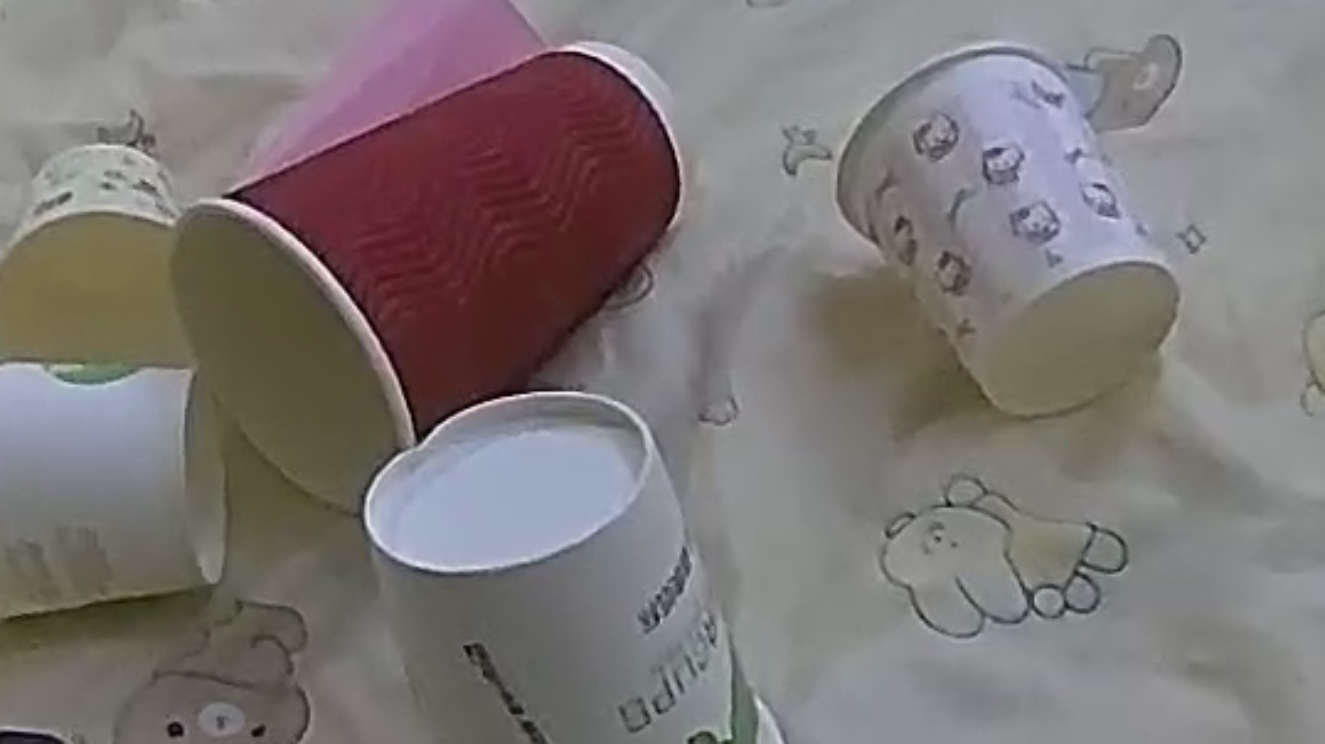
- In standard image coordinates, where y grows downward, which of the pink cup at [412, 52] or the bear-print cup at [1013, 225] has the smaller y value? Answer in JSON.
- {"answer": "the pink cup"}
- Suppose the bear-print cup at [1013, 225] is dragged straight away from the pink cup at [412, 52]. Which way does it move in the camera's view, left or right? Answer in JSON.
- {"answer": "right"}
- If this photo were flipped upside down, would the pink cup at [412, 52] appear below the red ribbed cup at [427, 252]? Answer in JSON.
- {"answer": "yes"}
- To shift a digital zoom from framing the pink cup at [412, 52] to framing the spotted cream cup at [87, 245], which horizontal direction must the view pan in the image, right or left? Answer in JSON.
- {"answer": "left"}
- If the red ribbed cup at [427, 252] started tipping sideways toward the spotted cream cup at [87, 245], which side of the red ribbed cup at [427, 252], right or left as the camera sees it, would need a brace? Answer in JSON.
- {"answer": "left"}
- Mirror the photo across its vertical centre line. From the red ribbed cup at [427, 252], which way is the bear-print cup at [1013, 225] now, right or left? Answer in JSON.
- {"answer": "left"}
